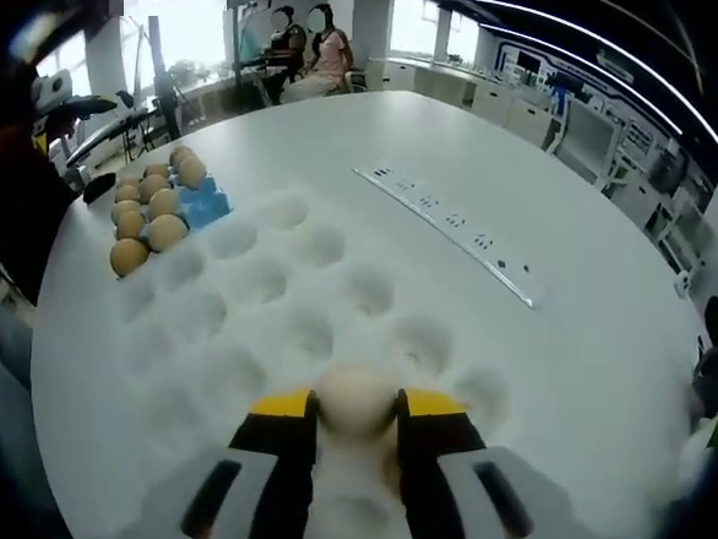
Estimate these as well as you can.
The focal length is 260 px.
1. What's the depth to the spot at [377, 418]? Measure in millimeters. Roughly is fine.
95
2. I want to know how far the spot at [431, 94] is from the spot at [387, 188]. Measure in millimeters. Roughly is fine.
3134
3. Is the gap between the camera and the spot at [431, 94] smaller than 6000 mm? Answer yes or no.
Yes.
